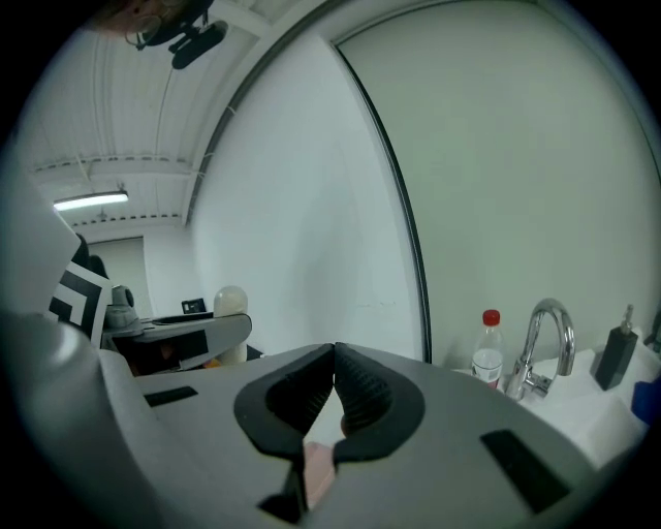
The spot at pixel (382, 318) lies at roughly 437 millimetres from the camera.
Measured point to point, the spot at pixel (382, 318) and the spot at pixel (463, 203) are 450 millimetres apart.
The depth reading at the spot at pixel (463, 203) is 393 millimetres.
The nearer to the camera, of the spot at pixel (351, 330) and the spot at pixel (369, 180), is the spot at pixel (369, 180).
